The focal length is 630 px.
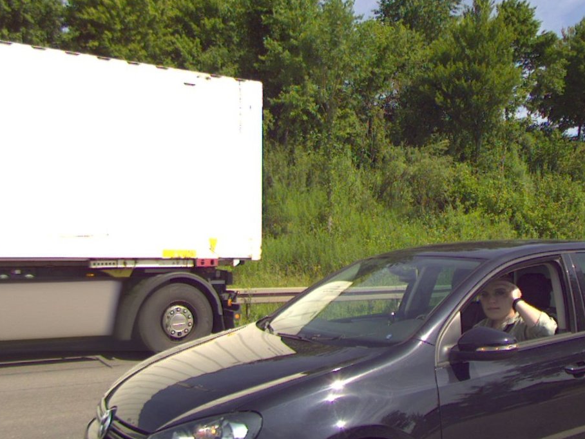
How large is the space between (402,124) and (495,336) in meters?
31.6

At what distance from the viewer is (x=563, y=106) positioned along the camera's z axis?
4152cm

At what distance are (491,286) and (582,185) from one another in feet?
117

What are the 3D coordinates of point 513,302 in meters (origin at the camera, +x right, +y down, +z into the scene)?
(1.19, 0.43, 3.35)

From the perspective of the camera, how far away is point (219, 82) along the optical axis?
9.53 m

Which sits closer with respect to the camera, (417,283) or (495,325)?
(495,325)

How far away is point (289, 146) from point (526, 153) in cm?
3140

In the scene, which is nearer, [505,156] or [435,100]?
[435,100]

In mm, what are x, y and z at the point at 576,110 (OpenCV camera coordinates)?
(19992, -7355, 43634)

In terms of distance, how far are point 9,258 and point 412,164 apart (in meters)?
19.3

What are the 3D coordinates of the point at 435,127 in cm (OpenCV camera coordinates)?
(827, -508, 3619)

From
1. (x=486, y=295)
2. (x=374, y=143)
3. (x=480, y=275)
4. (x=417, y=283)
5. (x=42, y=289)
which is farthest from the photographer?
(x=374, y=143)

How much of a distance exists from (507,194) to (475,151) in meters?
3.89

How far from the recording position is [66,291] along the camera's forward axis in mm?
8662

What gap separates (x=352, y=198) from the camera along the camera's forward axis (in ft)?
93.5

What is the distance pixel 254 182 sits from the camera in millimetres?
9731

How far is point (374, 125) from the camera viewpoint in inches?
1239

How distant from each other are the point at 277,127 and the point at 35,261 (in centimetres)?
398

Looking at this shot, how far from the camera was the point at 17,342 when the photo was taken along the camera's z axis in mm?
10458

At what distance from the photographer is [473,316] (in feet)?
13.2

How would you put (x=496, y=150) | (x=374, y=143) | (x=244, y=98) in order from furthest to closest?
(x=496, y=150) > (x=374, y=143) > (x=244, y=98)

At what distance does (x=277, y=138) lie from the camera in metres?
9.95
